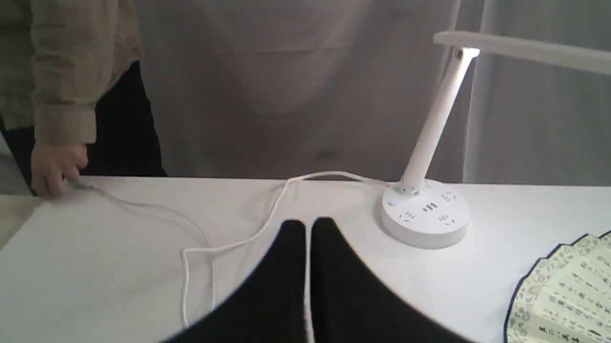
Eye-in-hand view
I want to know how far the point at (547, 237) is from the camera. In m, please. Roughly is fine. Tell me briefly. That's 0.7 metres.
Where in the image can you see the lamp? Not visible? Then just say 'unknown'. (429, 143)
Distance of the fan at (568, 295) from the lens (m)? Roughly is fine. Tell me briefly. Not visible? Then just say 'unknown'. Its depth is about 0.6 metres.
